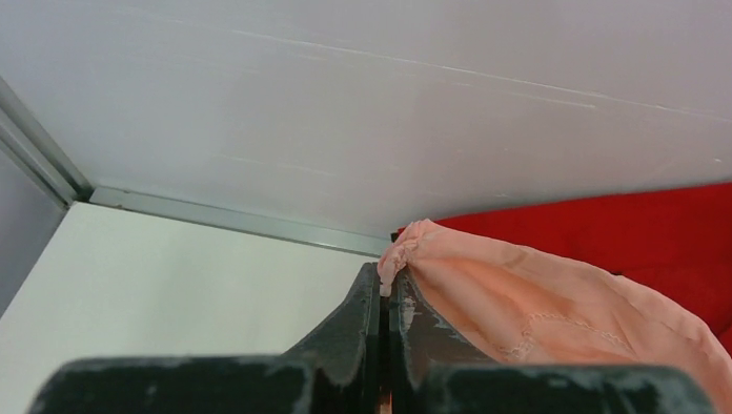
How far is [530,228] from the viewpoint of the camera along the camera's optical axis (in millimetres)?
398

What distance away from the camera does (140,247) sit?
48.9 centimetres

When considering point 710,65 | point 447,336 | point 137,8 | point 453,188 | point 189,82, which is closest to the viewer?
point 447,336

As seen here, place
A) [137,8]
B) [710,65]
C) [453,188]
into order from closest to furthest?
[710,65] → [137,8] → [453,188]

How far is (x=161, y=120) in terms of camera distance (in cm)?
42.0

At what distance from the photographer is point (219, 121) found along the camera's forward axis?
1.328 feet

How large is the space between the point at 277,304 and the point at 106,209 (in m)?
0.221

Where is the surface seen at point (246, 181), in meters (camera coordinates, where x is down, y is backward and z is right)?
(-0.026, -0.473, -0.121)

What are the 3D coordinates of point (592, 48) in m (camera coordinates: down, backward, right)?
(-0.100, -0.279, 0.143)

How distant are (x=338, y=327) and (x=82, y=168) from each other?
1.725 feet

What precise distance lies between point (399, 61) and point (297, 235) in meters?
0.252

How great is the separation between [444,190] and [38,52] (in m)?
0.354

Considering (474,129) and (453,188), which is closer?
(474,129)

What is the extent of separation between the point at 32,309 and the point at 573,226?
20.11 inches

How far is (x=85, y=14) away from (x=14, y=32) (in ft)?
0.250

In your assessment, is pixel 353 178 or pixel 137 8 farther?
pixel 353 178

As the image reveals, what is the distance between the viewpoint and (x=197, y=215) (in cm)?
51.8

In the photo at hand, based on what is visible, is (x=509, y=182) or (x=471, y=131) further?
(x=509, y=182)

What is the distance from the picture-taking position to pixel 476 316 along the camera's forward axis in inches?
5.63

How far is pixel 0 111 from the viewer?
42.9cm

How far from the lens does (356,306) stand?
0.343ft

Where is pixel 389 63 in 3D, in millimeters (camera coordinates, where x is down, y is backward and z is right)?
(-101, -320, 17)

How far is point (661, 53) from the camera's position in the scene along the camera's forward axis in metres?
0.272
